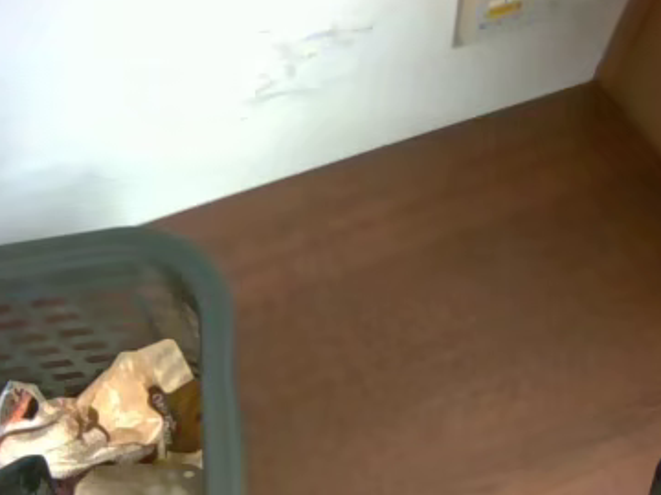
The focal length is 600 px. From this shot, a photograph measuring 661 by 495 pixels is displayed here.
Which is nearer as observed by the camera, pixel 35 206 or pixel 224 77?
pixel 224 77

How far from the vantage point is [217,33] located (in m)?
0.550

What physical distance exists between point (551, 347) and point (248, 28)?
1.423 feet

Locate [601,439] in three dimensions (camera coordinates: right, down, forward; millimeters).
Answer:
(261, 185, 555)

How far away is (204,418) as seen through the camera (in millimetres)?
308

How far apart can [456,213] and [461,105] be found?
150 millimetres

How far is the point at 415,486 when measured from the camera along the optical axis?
54.4 cm

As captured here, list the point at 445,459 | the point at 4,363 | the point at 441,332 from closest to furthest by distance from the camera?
the point at 4,363 → the point at 445,459 → the point at 441,332

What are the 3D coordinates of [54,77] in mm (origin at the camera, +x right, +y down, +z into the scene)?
(-239, -147, 530)

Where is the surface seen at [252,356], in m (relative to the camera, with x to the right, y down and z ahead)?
(-0.081, 0.115, 0.623)

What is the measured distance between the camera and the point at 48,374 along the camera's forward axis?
47.3 cm

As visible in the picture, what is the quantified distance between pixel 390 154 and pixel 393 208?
3.24 inches

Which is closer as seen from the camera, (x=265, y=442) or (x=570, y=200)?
(x=265, y=442)

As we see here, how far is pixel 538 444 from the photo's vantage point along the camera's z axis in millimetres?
556

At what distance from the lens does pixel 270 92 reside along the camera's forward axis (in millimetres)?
629

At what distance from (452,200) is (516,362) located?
0.211m

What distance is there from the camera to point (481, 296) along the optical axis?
64.2cm

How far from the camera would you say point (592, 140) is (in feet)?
2.465

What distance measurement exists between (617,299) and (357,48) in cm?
38.6

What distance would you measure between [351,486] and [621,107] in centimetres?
59.4

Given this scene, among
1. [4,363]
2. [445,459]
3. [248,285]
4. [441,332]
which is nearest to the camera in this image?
[4,363]

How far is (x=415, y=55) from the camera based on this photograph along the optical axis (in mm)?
658

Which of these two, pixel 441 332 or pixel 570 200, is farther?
pixel 570 200
